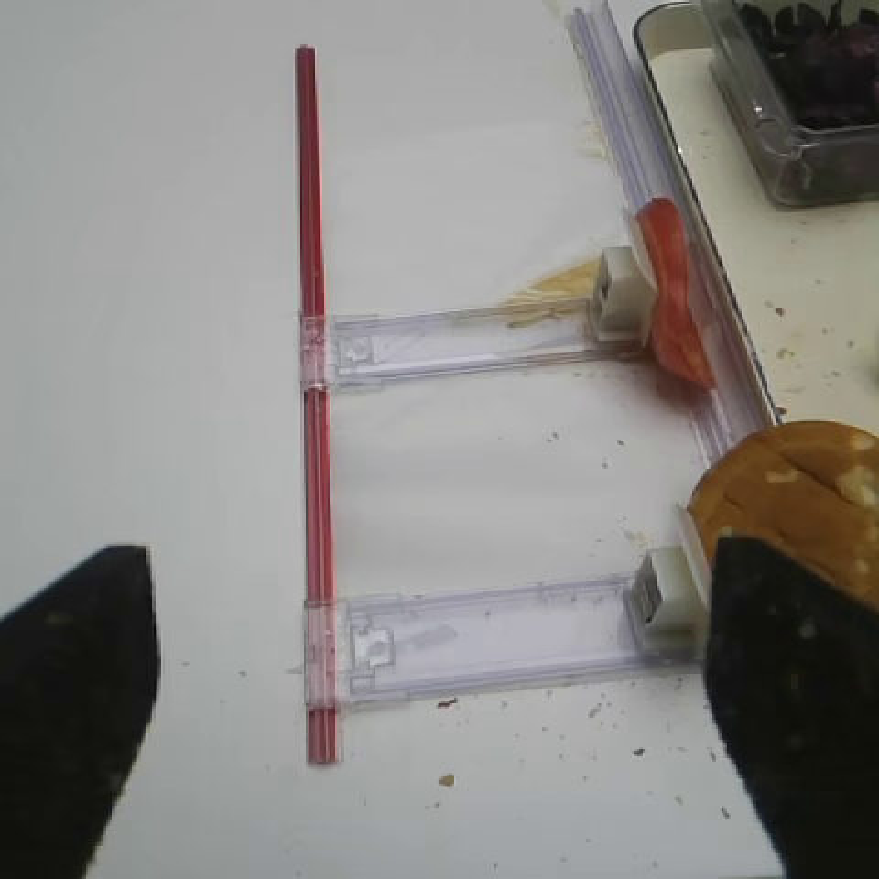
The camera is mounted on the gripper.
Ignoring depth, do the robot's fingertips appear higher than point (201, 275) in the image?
No
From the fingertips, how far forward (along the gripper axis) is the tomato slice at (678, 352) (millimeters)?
237 mm
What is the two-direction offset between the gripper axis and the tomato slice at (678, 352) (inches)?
Right 4.0 in, down 1.8 in
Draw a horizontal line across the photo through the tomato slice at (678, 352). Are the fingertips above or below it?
Below
